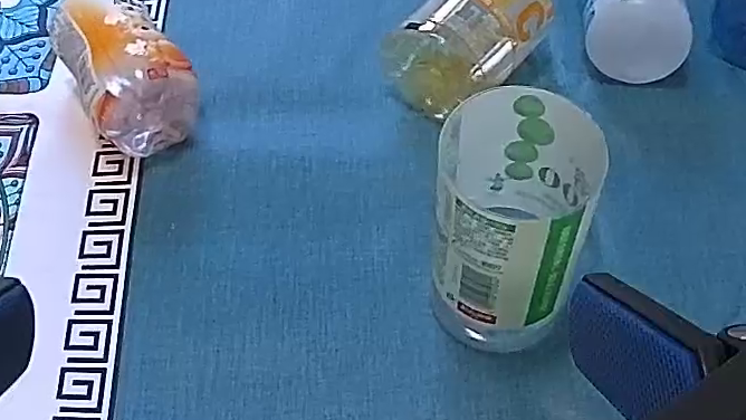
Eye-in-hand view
Operator: In this gripper camera view, is the cup at <516, 219> too wide to fit between fingers that open to 9 centimeters?
Robot: Nope.
Operator: With the cup at <516, 219> as the reference, is the blue cloth at <318, 213> to its left or right in the image?
Robot: Left.
Operator: Thinking about the blue cloth at <318, 213>, would the cup at <516, 219> need to go farther away from the camera or closer to the camera to end up in the same spot?
Robot: Farther.
